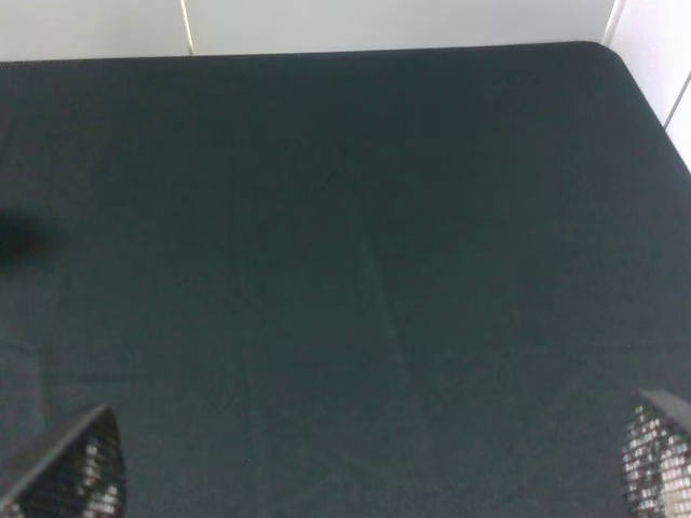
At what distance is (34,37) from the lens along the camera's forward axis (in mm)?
638

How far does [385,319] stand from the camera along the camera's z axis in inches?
17.65

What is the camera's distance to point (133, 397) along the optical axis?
1.321 feet

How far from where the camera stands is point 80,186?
0.52 m

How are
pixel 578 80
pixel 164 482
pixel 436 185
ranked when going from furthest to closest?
pixel 578 80
pixel 436 185
pixel 164 482

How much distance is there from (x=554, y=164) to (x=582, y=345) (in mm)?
183

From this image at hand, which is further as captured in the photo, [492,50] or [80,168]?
[492,50]

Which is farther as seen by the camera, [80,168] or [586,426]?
[80,168]

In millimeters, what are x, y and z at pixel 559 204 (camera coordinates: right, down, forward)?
(170, -45, 529)

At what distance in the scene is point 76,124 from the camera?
563mm

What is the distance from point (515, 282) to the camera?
1.558 ft

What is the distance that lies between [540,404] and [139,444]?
0.24 m

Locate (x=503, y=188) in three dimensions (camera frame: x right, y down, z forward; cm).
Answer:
(12.7, -5.9, 53.8)

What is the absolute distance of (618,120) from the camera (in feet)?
1.98

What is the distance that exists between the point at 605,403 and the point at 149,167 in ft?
1.25

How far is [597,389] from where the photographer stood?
1.381 feet

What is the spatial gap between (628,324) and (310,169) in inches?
10.53

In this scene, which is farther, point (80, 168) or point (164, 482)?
point (80, 168)

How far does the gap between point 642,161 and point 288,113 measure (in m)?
0.31

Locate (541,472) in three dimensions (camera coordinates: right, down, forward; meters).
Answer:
(0.112, 0.123, 0.384)

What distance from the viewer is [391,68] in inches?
25.32

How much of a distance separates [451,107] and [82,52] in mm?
364

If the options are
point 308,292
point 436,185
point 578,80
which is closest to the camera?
point 308,292
